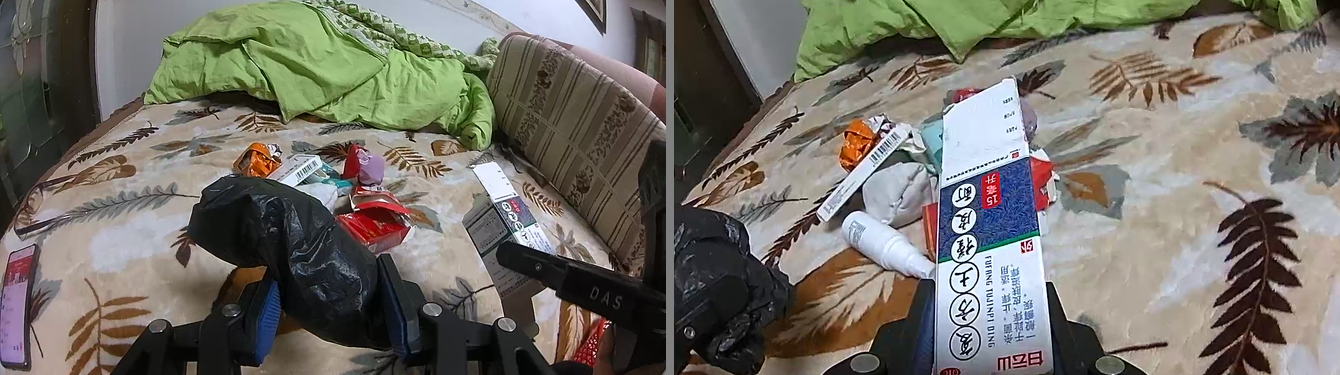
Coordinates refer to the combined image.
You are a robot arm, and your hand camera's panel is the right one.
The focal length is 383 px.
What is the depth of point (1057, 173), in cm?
31.9
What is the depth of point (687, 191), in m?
0.835
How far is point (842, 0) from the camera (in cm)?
65.7
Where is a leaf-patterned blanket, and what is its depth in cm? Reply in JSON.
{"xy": [1238, 227], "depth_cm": 21.1}
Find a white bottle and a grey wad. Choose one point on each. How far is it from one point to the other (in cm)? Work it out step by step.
White bottle: at (881, 237), depth ≈ 27.8 cm
Grey wad: at (896, 193), depth ≈ 30.2 cm
Difference in the image plane ≈ 3.3 cm
Depth difference = 30.2 - 27.8 = 2.4 cm
Straight-line distance = √(difference in the image plane² + depth difference²) = √(3.3² + 2.4²) = 4.1 cm
